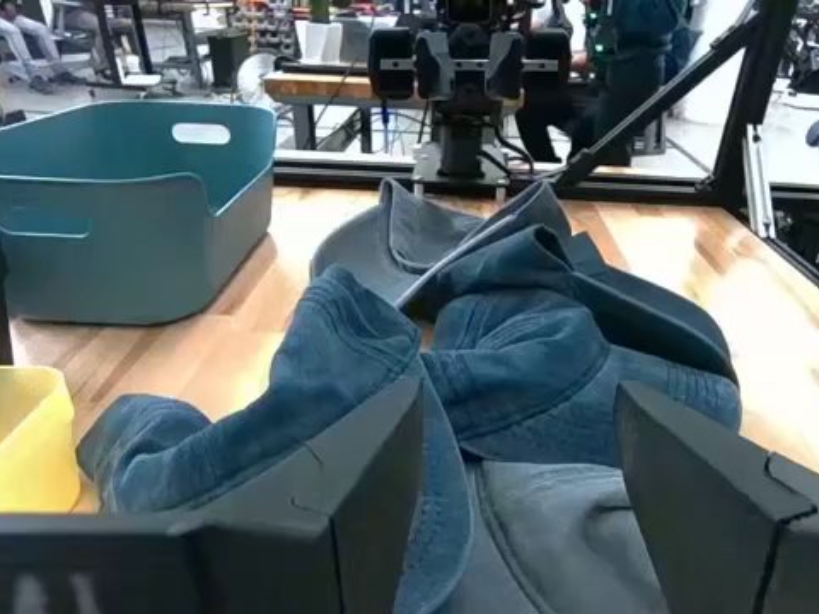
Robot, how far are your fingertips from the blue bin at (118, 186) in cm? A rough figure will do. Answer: 36 cm
